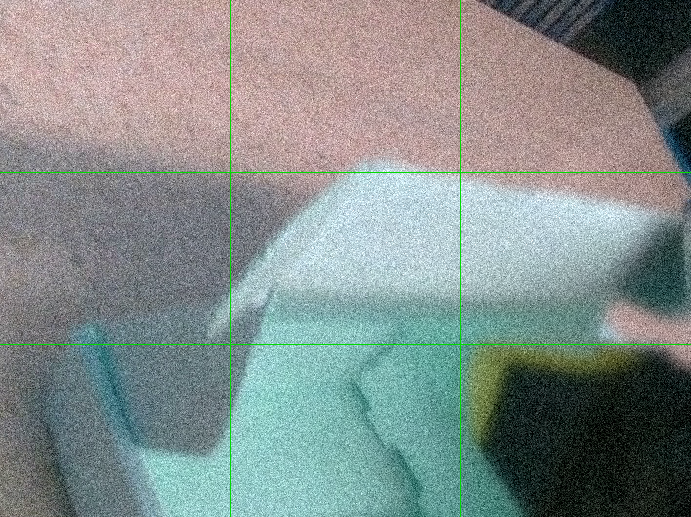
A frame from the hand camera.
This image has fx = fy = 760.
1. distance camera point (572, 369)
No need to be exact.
25 centimetres from the camera.
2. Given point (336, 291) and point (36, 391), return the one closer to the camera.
Point (336, 291) is nearer.
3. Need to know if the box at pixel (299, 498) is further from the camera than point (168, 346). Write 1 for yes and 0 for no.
1
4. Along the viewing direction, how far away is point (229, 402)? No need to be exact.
17 centimetres or so.
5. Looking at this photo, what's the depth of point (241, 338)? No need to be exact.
Roughly 17 centimetres.
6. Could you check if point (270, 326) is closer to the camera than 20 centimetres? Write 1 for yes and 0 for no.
0
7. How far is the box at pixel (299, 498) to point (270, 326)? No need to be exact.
The distance is about 7 centimetres.
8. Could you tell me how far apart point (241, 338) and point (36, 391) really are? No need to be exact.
Approximately 12 centimetres.
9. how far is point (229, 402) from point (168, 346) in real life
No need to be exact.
About 3 centimetres.
